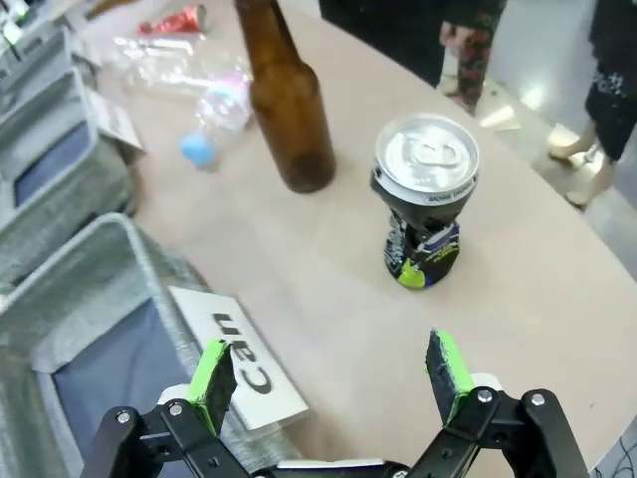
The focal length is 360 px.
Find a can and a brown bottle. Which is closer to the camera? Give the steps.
Can: at (428, 156), depth ≈ 17.3 cm
Brown bottle: at (284, 89), depth ≈ 22.8 cm
Depths: 17.3 < 22.8
Closer: can
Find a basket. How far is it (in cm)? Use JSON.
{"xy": [96, 338], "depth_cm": 29.2}
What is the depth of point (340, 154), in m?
0.343
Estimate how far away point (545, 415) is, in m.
0.081
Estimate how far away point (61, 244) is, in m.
0.301
